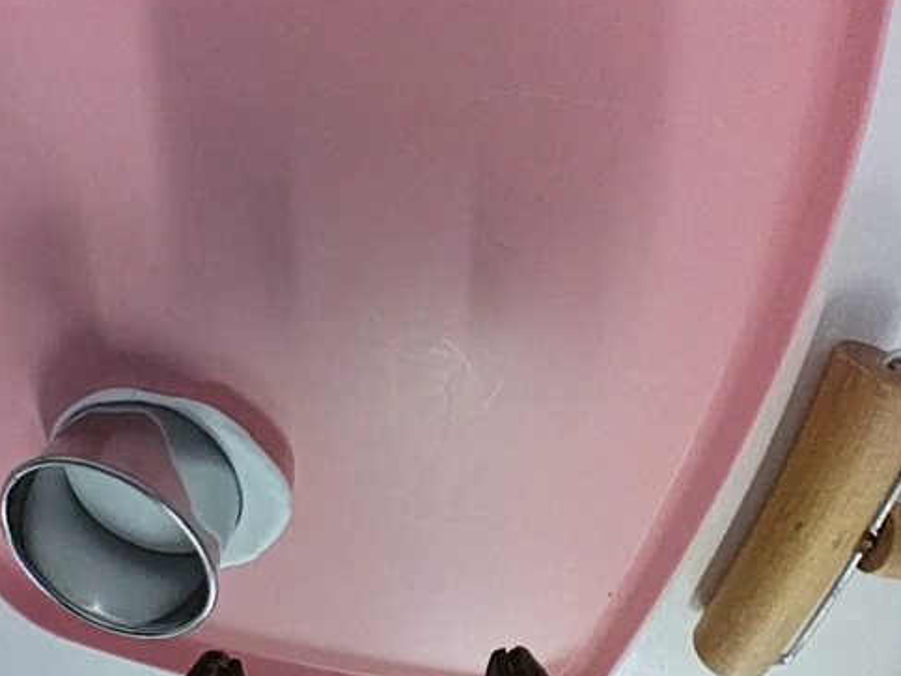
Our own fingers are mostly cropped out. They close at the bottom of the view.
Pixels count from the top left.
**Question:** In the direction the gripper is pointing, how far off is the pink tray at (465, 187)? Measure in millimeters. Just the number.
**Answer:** 75

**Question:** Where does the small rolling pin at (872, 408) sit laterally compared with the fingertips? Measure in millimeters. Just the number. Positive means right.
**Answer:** 119

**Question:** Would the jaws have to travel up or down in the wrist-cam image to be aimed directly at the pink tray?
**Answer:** up

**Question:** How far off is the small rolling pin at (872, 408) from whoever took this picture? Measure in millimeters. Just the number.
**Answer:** 122

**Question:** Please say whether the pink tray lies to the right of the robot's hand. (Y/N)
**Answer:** Y

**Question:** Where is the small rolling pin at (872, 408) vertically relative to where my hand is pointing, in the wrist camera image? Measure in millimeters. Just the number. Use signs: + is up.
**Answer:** 21

